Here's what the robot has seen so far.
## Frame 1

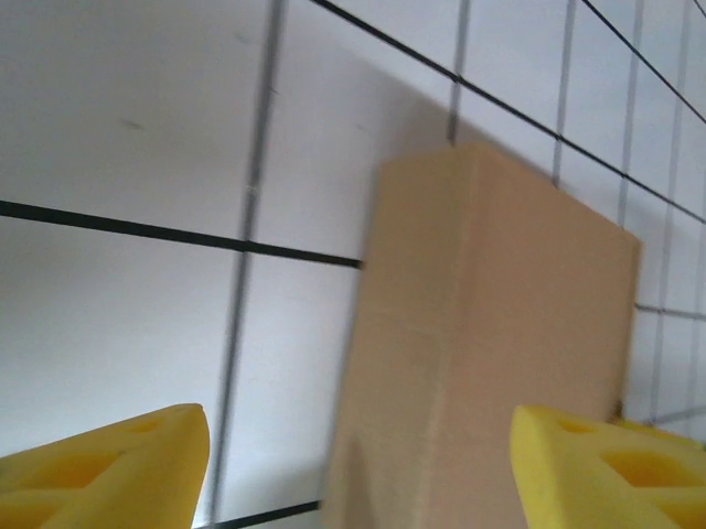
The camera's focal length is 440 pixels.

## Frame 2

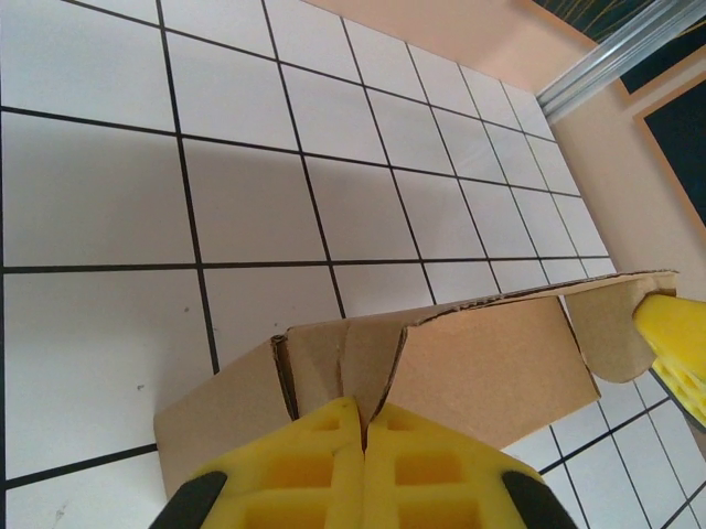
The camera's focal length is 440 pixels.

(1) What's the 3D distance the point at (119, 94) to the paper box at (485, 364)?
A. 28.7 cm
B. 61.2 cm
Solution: A
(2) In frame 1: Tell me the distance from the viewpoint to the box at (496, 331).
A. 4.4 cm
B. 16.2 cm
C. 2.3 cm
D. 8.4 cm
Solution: B
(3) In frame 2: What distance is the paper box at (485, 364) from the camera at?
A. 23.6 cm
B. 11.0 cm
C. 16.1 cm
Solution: C
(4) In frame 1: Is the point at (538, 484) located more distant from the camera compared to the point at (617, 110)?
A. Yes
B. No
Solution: B
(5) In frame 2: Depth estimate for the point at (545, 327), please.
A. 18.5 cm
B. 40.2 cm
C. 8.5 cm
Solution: A
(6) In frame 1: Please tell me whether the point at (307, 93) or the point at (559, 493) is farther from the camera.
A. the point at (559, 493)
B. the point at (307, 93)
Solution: B
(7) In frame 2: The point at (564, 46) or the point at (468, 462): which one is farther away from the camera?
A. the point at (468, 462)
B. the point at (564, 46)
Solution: B
